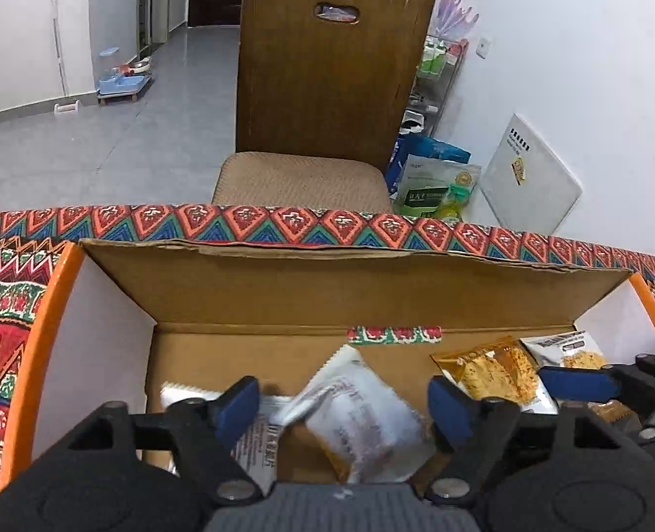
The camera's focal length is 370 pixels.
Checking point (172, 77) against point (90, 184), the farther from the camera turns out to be point (172, 77).
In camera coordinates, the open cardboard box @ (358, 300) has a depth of 7.2 in.
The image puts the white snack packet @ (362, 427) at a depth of 5.1 in.
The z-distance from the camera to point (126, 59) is 85.9 in.
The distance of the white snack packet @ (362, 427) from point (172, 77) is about 111.2 in.
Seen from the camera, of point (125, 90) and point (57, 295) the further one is point (125, 90).
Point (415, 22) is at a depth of 25.4 in.
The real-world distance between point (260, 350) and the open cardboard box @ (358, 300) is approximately 2.3 in.
